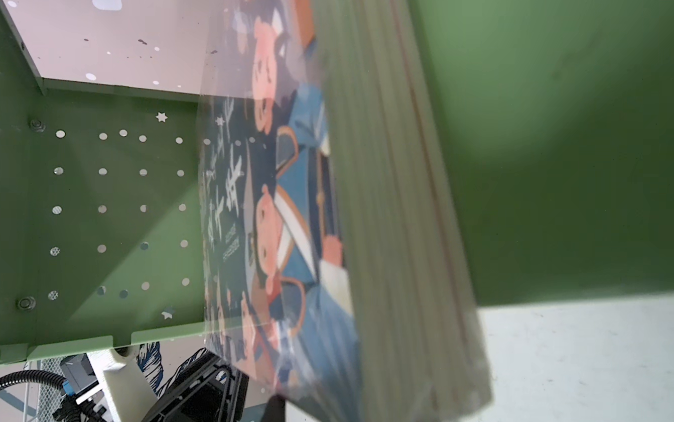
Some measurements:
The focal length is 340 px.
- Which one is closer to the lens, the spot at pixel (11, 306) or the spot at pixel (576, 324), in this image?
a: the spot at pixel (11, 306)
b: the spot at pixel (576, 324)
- b
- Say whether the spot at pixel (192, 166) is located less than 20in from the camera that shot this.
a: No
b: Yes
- b
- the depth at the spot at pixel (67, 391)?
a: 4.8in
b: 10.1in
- b
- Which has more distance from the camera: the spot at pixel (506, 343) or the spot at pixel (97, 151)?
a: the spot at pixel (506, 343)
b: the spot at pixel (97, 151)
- b
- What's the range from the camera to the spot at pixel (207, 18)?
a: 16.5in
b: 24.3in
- a
